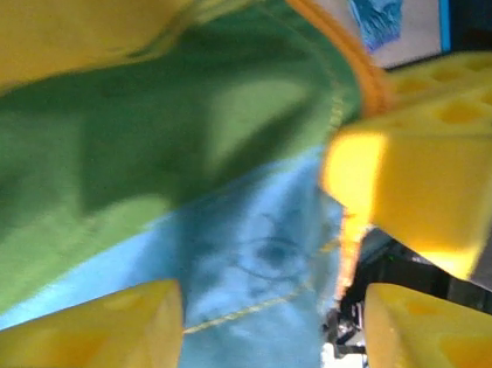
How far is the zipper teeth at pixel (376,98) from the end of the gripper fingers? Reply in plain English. The straight-line distance between the gripper tips and the zipper teeth at pixel (376,98) is 5.3 centimeters.
